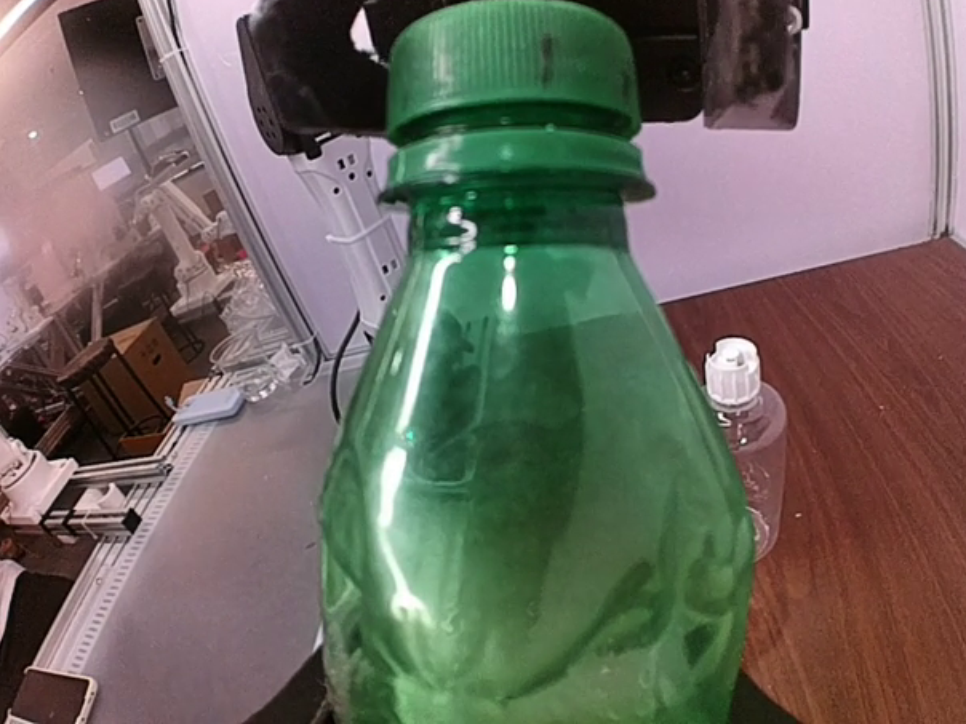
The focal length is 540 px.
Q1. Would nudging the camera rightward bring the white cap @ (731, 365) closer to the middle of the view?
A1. yes

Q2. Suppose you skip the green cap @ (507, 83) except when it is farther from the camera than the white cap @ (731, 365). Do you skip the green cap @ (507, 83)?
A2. yes

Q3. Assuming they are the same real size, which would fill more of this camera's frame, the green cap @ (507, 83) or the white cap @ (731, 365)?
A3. the green cap

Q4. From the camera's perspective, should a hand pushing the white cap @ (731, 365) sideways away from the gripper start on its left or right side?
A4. left

